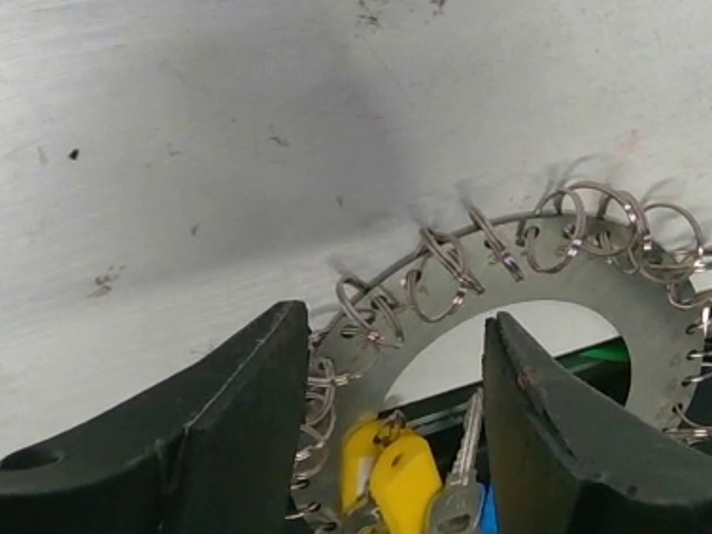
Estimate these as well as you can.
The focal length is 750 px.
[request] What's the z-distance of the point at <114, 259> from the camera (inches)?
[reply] 6.8 in from the camera.
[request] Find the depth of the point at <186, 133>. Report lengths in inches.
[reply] About 6.3 in from the camera.
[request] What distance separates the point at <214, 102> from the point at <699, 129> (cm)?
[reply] Approximately 12.8 cm.
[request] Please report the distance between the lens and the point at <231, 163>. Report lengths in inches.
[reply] Maybe 6.6 in.
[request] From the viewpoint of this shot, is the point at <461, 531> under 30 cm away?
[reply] Yep
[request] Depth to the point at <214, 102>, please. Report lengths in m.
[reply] Somewhere near 0.159 m.
